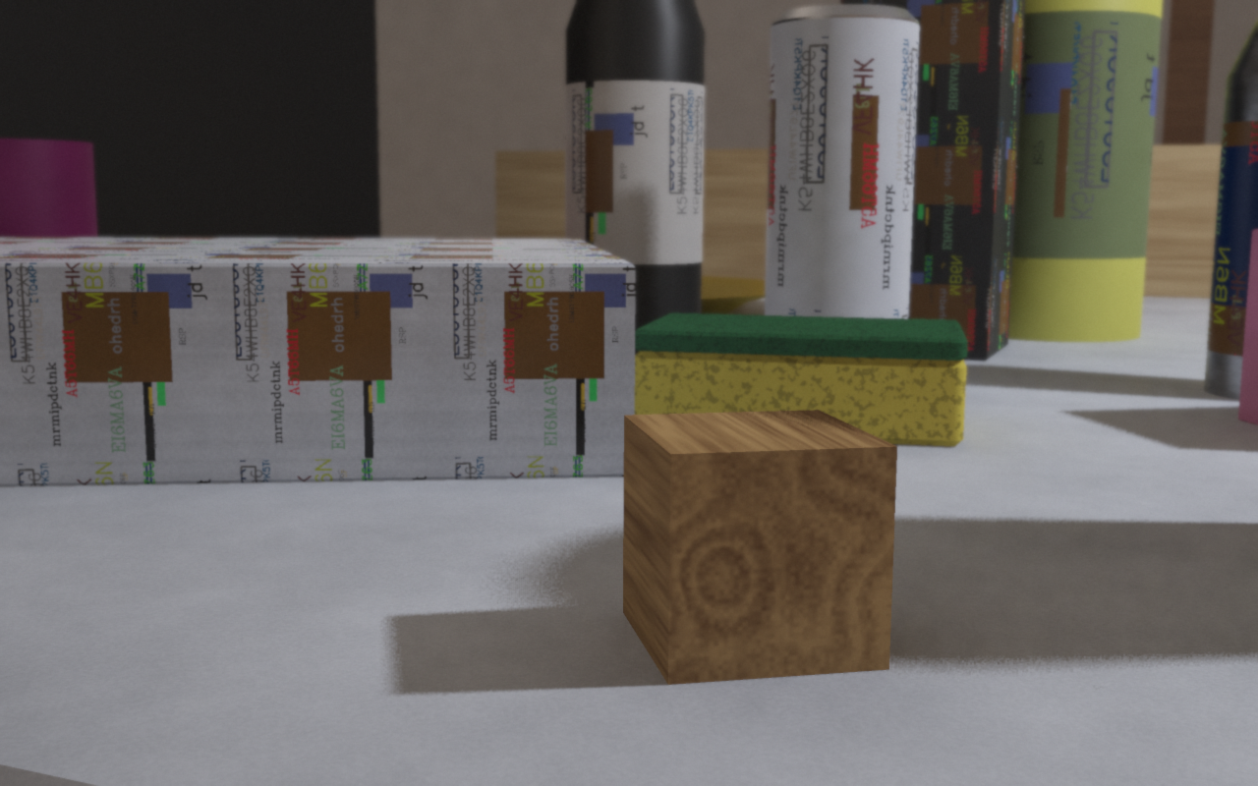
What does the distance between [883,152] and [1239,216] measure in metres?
0.12

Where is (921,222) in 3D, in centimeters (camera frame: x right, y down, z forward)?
(12.4, -7.3, 55.5)

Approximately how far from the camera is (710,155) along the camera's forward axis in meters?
1.04

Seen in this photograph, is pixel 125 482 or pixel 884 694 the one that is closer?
pixel 884 694

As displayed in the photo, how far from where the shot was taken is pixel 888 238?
46.2 centimetres

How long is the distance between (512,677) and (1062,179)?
507 mm

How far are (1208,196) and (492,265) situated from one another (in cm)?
75.3

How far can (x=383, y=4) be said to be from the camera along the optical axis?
388.6 cm

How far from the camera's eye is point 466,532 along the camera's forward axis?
0.869 feet

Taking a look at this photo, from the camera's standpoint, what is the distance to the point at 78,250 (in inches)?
14.51

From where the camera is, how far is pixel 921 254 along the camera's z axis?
0.56 m

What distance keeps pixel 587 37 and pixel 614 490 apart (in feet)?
0.95

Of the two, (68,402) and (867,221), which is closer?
(68,402)

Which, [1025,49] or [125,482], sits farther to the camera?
[1025,49]

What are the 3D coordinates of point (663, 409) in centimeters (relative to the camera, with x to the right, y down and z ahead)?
(1.0, 0.5, 37.3)

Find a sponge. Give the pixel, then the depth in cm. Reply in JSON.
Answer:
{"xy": [810, 370], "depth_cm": 36.3}

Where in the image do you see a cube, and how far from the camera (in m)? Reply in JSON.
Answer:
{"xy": [758, 543], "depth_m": 0.182}

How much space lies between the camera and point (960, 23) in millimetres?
538

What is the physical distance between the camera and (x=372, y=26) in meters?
1.15
